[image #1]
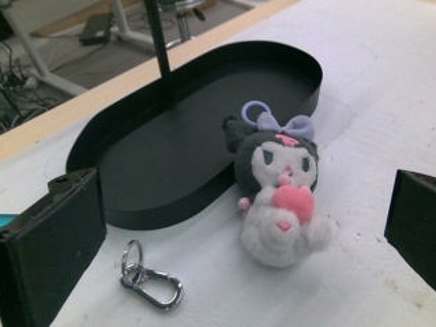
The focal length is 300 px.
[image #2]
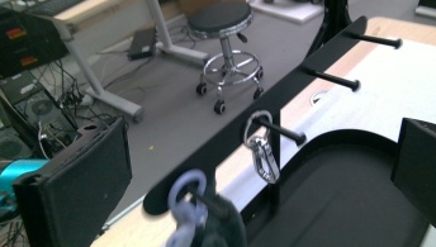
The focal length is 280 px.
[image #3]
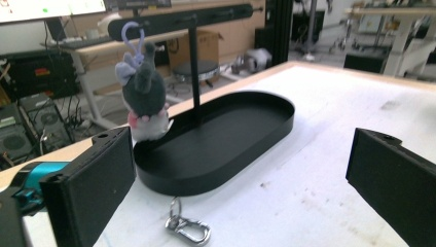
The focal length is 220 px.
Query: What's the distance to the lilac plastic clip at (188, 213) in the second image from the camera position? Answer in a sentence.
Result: The lilac plastic clip at (188, 213) in the second image lies at roughly 17 centimeters from the camera.
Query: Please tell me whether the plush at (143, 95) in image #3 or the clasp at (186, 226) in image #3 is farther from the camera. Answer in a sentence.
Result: Of the pair the plush at (143, 95) in image #3 and the clasp at (186, 226) in image #3, the one farther out is the plush.
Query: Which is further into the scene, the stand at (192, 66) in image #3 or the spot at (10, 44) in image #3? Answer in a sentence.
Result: Comparing the spot at (10, 44) in image #3 and the stand at (192, 66) in image #3, the more distant object is the spot at (10, 44) in image #3.
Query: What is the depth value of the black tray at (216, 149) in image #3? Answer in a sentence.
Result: Judging by eye, the black tray at (216, 149) in image #3 is 35 centimeters from the camera.
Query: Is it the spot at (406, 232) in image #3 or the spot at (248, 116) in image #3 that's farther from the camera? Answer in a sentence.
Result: Ranking the spot at (406, 232) in image #3 and the spot at (248, 116) in image #3 by depth, the farther comes out as the spot at (248, 116) in image #3.
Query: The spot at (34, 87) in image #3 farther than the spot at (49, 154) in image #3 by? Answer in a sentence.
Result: From the camera, the spot at (34, 87) in image #3 is more distant than the spot at (49, 154) in image #3 by 176 centimeters.
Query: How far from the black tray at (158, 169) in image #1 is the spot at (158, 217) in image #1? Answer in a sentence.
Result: The actual distance between the spot at (158, 217) in image #1 and the black tray at (158, 169) in image #1 is close to 7 centimeters.
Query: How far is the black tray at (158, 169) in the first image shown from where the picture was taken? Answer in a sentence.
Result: The black tray at (158, 169) in the first image shown sits 29 centimeters from the camera.
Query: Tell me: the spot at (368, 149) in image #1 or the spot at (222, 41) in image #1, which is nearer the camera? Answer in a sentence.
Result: When the spot at (368, 149) in image #1 and the spot at (222, 41) in image #1 are compared by distance to the camera, the closer is the spot at (368, 149) in image #1.
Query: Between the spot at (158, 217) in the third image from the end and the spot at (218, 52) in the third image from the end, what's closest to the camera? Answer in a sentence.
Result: Comparing the spot at (158, 217) in the third image from the end with the spot at (218, 52) in the third image from the end, the nearer to the camera is the spot at (158, 217) in the third image from the end.
